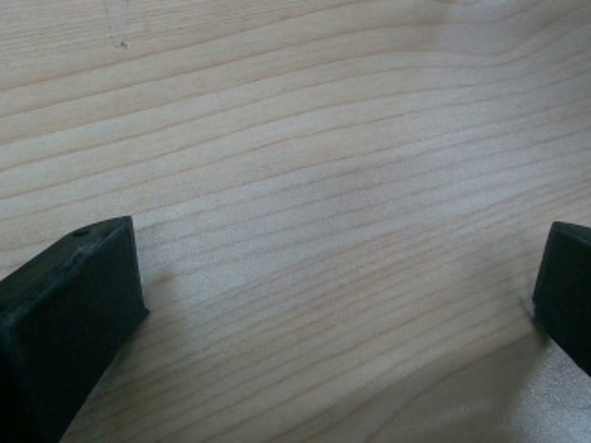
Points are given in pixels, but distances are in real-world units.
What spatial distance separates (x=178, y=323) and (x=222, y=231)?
1.03 inches

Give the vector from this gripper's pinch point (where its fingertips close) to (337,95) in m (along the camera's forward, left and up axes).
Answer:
(0.014, -0.003, 0.048)

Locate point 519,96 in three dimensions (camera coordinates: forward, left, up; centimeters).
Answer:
(12.7, -7.2, 4.0)

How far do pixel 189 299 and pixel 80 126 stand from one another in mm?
66

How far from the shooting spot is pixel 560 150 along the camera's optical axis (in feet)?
0.390

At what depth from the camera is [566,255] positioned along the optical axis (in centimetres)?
7.8

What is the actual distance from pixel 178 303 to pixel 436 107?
0.096m

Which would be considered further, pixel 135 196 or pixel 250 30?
pixel 250 30

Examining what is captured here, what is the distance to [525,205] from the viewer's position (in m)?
0.112

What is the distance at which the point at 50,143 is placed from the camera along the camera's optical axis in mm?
120

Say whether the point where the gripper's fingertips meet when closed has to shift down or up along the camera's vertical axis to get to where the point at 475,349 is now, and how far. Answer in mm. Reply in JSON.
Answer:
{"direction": "down", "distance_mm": 24}

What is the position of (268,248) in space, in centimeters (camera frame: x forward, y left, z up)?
(10.7, 0.7, -0.7)

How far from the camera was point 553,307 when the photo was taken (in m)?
0.083

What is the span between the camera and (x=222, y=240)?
0.354 ft

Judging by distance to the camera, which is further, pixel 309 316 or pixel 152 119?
pixel 152 119

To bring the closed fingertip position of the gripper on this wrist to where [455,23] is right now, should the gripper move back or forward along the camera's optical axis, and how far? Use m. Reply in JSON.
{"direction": "forward", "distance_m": 0.027}

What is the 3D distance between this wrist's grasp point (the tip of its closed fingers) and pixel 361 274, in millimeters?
13

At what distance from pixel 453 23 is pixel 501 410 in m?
0.124

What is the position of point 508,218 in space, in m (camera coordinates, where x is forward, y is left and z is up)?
(0.110, -0.059, 0.001)

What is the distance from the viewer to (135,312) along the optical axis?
3.62 inches

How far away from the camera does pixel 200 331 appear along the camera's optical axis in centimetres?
9.8

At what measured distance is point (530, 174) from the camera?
0.116m

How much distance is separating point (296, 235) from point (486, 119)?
7.1cm

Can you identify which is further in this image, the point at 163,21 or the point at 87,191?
the point at 163,21

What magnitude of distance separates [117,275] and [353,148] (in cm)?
7.4
